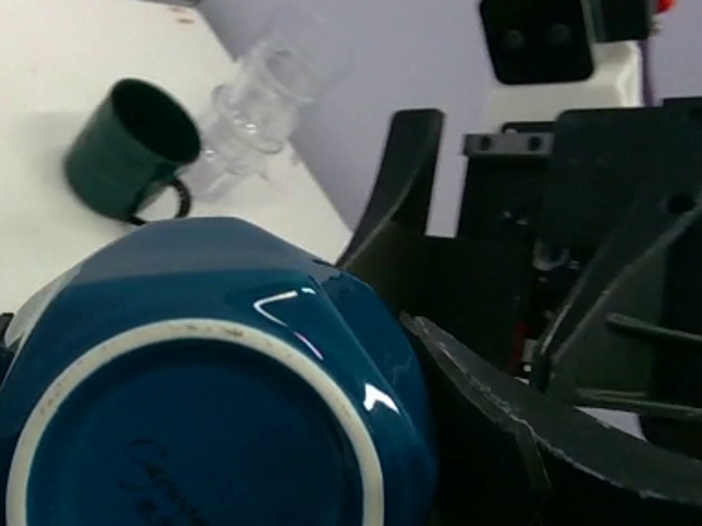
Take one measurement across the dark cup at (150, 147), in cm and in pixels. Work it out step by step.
Actual span ≈ 11.2 cm
Edges: (105, 215), (179, 105)
Apparent span = √((179 − 105)² + (215 − 105)²) = 133 px
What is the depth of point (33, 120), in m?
0.60
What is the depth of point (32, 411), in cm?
8.5
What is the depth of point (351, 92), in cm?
88.7
